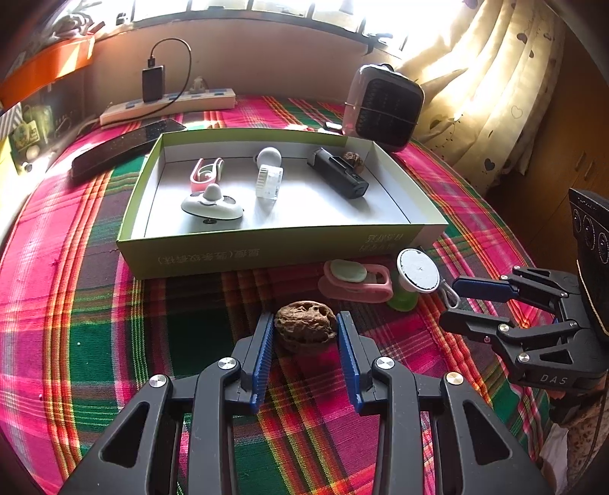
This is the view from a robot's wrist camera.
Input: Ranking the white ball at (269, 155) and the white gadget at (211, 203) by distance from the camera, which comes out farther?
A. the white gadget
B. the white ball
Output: B
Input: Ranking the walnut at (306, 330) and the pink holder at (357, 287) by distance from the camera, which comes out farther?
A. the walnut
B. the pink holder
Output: B
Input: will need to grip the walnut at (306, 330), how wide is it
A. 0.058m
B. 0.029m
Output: B
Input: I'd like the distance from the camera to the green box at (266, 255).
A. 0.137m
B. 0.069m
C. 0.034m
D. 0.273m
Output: A
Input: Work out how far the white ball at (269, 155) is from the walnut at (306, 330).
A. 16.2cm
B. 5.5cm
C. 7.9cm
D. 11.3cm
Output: A
